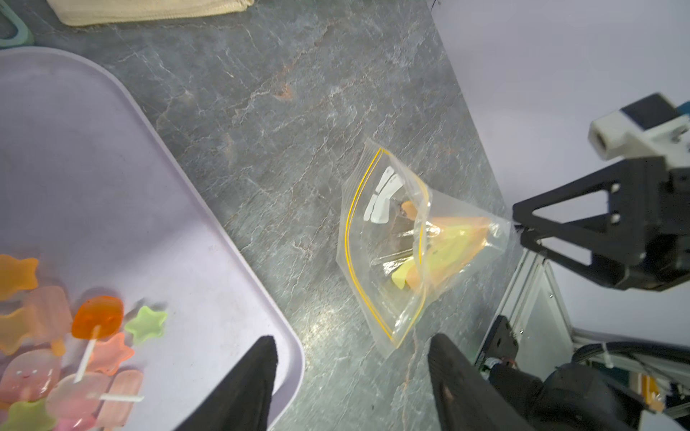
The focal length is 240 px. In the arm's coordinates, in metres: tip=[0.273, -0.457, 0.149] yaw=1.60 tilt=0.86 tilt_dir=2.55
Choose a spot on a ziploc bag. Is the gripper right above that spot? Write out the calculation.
Ziploc bag: pixel (394, 262)
Where the gripper would land: (265, 307)
Gap right in the image ≈ 0.140 m
Gap up in the image ≈ 0.031 m
Image right, in the arm's axes = (cos(yaw), sin(yaw)) = (cos(1.60), sin(1.60)) = (-0.029, 1.000)
Image up, in the arm's axes = (-sin(yaw), cos(yaw)) = (-1.000, -0.029)
Move = gap right × image right + gap up × image up = 0.140 × (-0.029, 1.000) + 0.031 × (-1.000, -0.029) = (-0.035, 0.139) m
Target = tip + move = (0.273, -0.457) + (-0.035, 0.139) = (0.238, -0.318) m
Distance to move = √((-0.035)² + 0.139²) = 0.143 m
Lined up (within 0.02 m)? 0.143 ≥ 0.02, so no
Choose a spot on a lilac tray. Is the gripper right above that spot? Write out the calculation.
Lilac tray: pixel (104, 210)
Where the gripper would land: (265, 307)
Gap right in the image ≈ -0.100 m
Gap up in the image ≈ 0.062 m
Image right, in the arm's axes = (cos(yaw), sin(yaw)) = (cos(1.60), sin(1.60)) = (-0.029, 1.000)
Image up, in the arm's axes = (-sin(yaw), cos(yaw)) = (-1.000, -0.029)
Move = gap right × image right + gap up × image up = -0.100 × (-0.029, 1.000) + 0.062 × (-1.000, -0.029) = (-0.059, -0.102) m
Target = tip + move = (0.273, -0.457) + (-0.059, -0.102) = (0.214, -0.559) m
Distance to move = √((-0.059)² + (-0.102)²) = 0.118 m
Lined up (within 0.02 m)? 0.118 ≥ 0.02, so no
